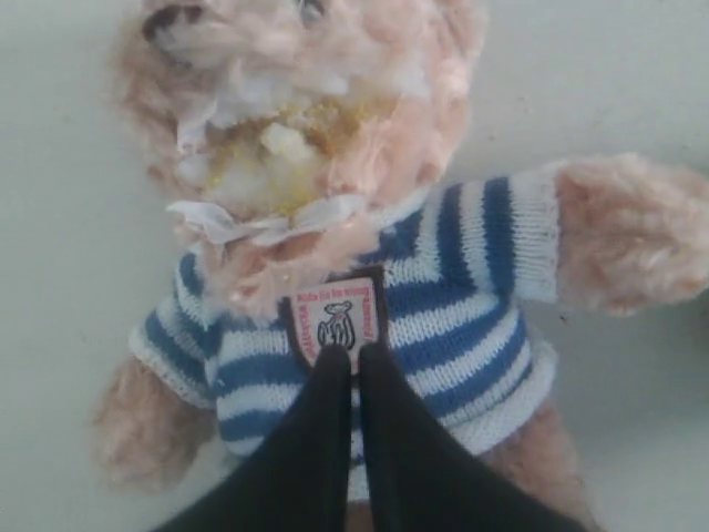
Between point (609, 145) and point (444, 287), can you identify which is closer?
point (444, 287)

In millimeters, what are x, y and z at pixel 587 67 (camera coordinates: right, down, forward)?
(102, -76, 239)

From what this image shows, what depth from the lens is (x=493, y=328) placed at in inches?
7.21

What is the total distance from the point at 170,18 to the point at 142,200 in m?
0.125

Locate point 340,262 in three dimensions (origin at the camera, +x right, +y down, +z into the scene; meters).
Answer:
(-0.003, 0.006, 0.153)

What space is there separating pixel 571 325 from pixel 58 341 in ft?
0.788

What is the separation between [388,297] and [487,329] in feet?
0.119

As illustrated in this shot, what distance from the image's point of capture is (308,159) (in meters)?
0.163

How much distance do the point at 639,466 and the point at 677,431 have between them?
2.4cm

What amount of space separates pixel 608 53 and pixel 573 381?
0.147 metres

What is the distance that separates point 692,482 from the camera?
260mm

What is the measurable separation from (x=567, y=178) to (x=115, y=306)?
0.205 m

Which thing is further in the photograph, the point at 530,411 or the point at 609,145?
the point at 609,145

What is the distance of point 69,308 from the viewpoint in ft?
0.849

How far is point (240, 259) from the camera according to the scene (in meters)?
0.157

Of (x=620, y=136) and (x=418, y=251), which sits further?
(x=620, y=136)

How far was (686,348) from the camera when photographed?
0.825 ft

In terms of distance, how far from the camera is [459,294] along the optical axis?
17.6 centimetres

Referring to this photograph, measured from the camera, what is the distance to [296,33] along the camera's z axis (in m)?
0.144

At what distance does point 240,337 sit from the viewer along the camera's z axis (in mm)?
184

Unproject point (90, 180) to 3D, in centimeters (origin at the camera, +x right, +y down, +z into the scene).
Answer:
(-12.0, -2.8, 25.2)
